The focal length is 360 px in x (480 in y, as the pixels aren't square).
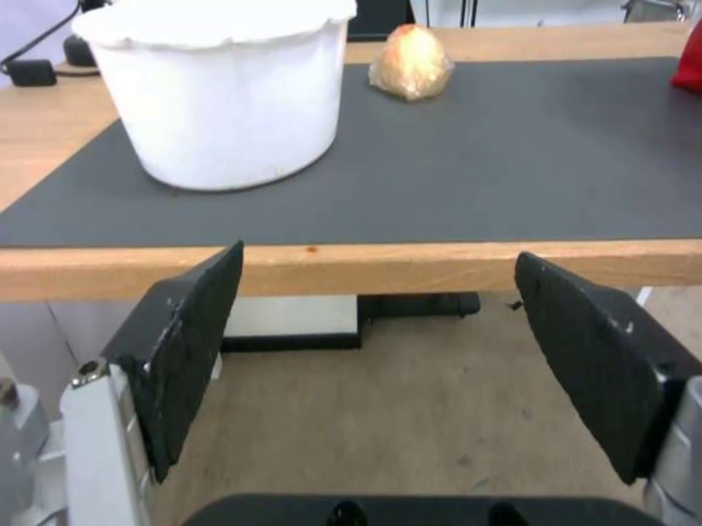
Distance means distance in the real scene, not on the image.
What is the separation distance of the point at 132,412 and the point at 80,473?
1.5cm

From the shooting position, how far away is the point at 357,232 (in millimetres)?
263

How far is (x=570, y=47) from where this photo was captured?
637 millimetres

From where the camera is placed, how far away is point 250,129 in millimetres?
277

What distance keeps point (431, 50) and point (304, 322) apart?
2.848ft

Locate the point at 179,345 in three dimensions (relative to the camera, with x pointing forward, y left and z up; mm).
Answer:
(90, 43, -15)

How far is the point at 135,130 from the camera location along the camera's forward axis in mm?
289

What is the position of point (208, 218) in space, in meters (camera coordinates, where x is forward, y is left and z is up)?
(0.276, 0.108, 0.026)

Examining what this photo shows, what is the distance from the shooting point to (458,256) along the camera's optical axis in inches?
9.86

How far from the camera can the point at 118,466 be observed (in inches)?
2.50

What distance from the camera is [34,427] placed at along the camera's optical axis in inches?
3.01

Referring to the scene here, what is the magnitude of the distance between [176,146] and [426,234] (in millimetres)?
201

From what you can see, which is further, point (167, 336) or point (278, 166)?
point (278, 166)

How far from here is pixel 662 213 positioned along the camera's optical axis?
0.276m

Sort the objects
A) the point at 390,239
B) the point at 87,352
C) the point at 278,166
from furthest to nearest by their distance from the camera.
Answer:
the point at 87,352
the point at 278,166
the point at 390,239

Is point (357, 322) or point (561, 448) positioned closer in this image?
point (561, 448)

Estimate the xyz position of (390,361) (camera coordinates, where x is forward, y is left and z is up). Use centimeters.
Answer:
(117.3, -13.8, -24.2)

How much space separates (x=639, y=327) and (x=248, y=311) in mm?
1162

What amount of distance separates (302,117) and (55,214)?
0.206 m

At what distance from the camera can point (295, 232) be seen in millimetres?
264

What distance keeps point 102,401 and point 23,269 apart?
0.247 m

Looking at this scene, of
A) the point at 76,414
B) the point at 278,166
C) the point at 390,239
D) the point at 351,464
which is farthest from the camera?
the point at 351,464

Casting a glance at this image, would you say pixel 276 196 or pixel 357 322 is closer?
pixel 276 196
